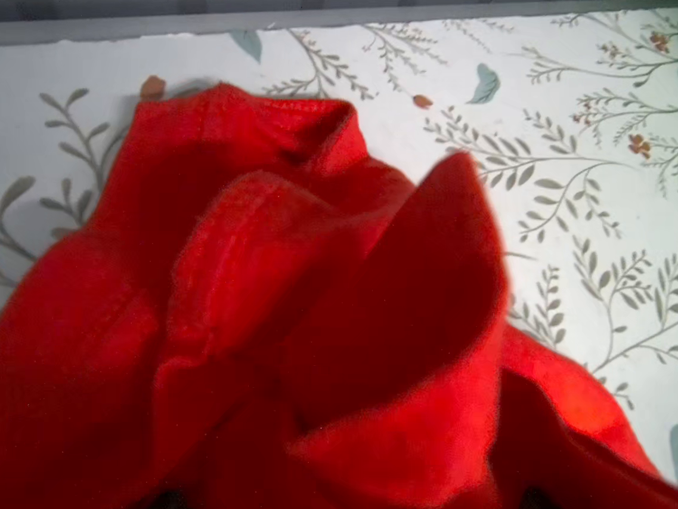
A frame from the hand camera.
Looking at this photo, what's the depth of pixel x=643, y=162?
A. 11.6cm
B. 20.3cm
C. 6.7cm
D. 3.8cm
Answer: B. 20.3cm
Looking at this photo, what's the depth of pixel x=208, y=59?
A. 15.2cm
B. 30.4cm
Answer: A. 15.2cm
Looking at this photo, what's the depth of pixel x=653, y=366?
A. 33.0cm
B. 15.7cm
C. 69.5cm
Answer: B. 15.7cm
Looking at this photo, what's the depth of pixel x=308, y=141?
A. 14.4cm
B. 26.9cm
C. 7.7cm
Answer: A. 14.4cm
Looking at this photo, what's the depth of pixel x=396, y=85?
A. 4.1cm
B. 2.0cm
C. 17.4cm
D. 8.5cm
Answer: C. 17.4cm
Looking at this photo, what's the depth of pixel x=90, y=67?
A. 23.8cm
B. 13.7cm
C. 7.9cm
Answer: B. 13.7cm
